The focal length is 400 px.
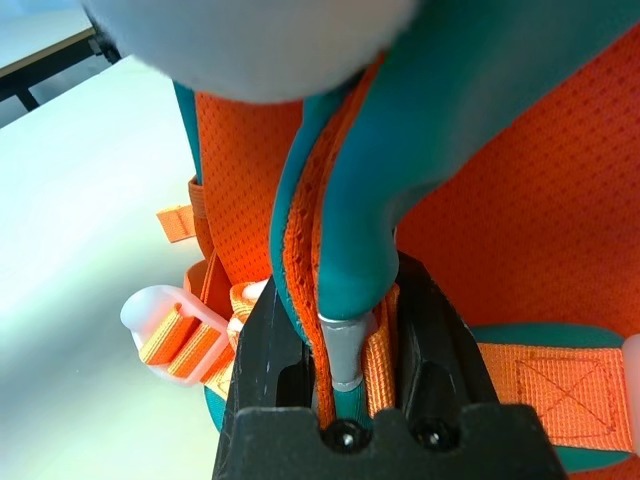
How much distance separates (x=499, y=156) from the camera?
105 millimetres

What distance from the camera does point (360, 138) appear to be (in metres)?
0.061

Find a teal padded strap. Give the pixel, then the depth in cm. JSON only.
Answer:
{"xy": [351, 241], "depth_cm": 6.9}

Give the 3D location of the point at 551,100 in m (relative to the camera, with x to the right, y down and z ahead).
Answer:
(0.058, -0.034, 0.096)

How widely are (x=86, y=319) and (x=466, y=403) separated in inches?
10.81

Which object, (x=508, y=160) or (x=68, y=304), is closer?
(x=508, y=160)

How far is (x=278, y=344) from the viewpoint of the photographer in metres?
0.080

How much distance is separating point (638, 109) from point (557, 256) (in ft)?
0.150

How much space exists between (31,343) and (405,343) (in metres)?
0.283

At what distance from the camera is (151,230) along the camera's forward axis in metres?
0.333

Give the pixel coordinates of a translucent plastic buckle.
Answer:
[165, 320]

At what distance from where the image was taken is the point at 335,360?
0.080 m

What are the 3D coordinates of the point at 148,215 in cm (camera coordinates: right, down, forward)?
(-14.7, -2.2, 35.1)

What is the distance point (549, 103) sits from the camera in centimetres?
9.6

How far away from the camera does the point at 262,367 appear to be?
77 millimetres

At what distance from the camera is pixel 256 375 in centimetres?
7.5

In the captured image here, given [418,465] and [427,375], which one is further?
[427,375]

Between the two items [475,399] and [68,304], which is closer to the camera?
[475,399]

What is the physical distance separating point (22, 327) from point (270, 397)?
29.1cm
